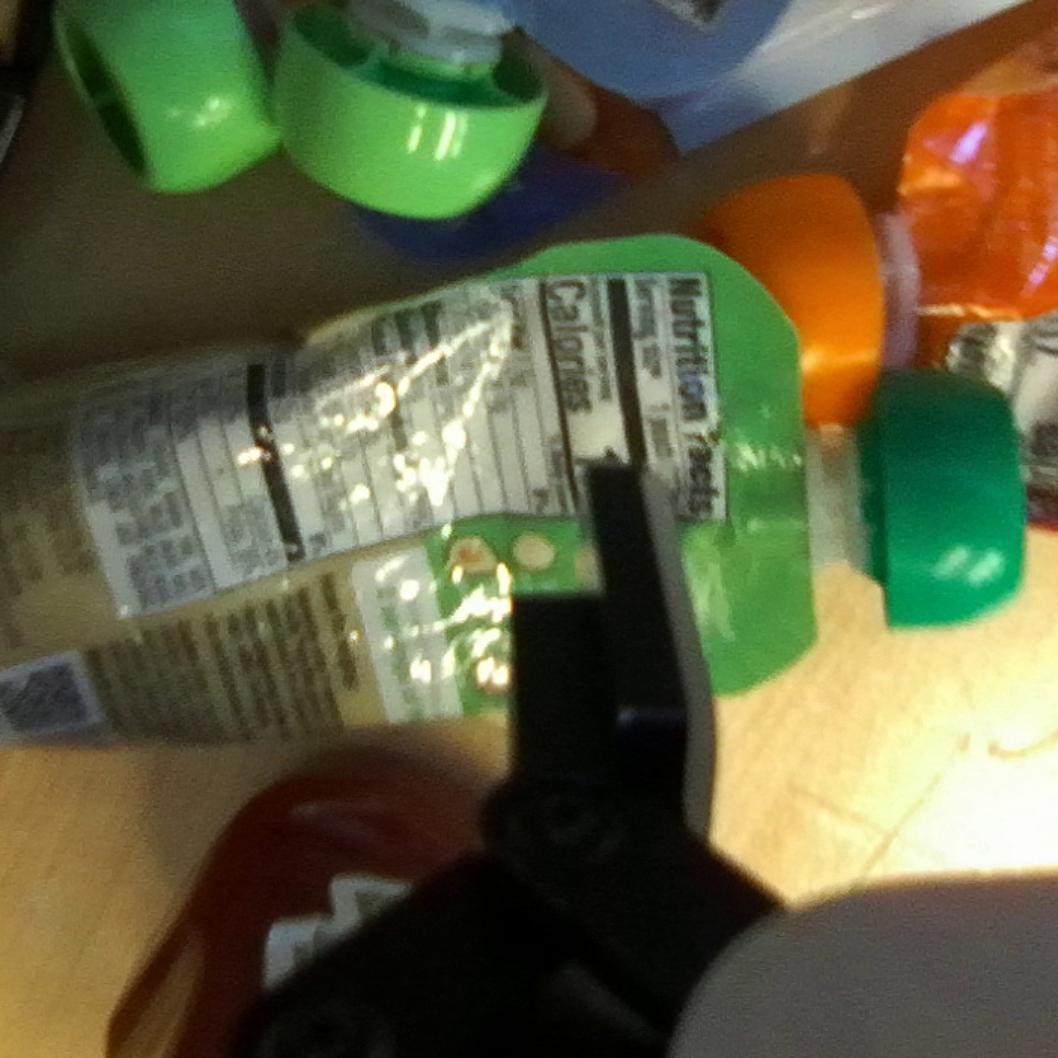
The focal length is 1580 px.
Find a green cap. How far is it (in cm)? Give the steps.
Location: (936, 435)
Edges: (931, 371), (954, 621)
Apparent size = √((954 - 931)² + (621 - 371)²) = 251 px
Physical size ≈ 3.0 cm
Depth = focal length · physical size / apparent size = 1580 · 3.0 / 251 = 18.9 cm
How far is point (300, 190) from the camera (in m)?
0.213
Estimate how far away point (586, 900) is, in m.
0.099
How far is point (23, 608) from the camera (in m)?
0.198
